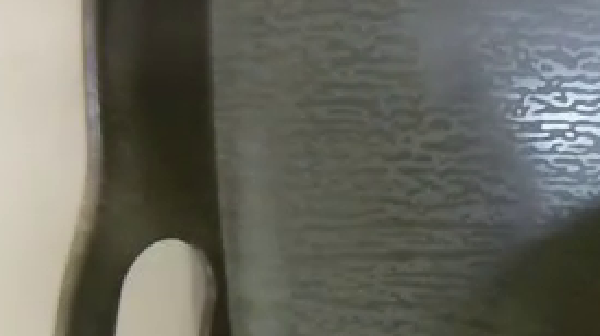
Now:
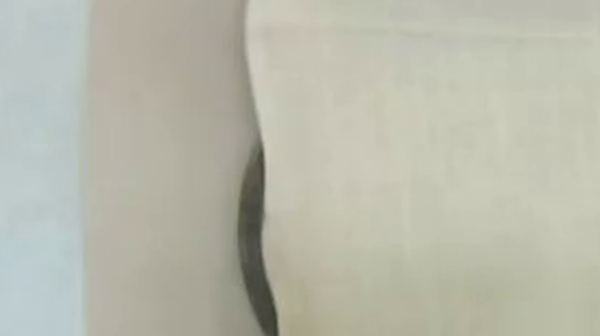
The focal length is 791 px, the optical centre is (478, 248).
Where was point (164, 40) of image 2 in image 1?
out of view
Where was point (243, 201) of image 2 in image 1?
out of view
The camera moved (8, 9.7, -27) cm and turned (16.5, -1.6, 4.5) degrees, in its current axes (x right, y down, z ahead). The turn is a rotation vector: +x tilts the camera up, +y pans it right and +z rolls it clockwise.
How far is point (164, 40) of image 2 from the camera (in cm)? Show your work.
In image 1: out of view, so can't triangulate
Depth ≈ 41.8 cm
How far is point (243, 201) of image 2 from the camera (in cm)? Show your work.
In image 1: out of view, so can't triangulate
Depth ≈ 42.7 cm
